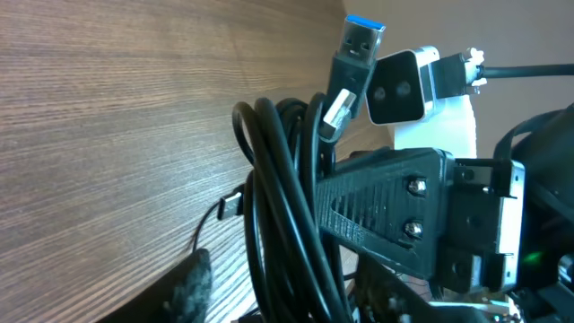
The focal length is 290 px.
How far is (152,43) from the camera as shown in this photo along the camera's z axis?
0.303m

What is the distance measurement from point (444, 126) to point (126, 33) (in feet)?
0.965

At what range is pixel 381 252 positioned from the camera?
5.33 inches

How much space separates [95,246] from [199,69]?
21.5cm

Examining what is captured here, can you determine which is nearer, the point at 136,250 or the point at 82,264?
the point at 82,264

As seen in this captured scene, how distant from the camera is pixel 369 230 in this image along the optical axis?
13.3 cm

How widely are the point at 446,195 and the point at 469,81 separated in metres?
0.068

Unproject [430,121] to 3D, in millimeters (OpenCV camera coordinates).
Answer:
(86, -25, 174)

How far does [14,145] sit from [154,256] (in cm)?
13.1

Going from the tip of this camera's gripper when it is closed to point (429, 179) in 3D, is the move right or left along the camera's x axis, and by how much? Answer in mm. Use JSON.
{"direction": "right", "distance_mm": 70}

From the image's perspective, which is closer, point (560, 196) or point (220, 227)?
point (560, 196)

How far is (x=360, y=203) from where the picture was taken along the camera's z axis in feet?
0.433

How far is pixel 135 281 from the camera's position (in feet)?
0.781

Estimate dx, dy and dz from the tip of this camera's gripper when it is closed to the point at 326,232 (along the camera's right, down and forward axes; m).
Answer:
(0.018, -0.003, 0.032)

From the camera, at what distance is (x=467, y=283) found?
133 millimetres

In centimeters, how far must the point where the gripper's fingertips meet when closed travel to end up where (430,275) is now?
8.8

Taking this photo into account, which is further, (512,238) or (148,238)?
(148,238)

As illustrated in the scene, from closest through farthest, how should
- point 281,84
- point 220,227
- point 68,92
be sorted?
1. point 68,92
2. point 220,227
3. point 281,84

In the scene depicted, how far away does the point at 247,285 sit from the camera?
1.049 feet

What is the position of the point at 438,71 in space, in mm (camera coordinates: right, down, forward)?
(86, -52, 164)

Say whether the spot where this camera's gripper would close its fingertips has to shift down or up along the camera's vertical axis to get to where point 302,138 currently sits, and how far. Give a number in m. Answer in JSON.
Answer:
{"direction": "up", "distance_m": 0.042}

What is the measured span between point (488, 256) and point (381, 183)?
6.1cm

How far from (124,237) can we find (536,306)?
0.997ft

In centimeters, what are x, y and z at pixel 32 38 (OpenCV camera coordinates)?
(-19.8, -9.7, 22.4)

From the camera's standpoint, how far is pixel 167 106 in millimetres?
298

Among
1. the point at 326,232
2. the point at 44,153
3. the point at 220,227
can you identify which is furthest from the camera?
the point at 220,227

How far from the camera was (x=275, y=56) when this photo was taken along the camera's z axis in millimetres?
466
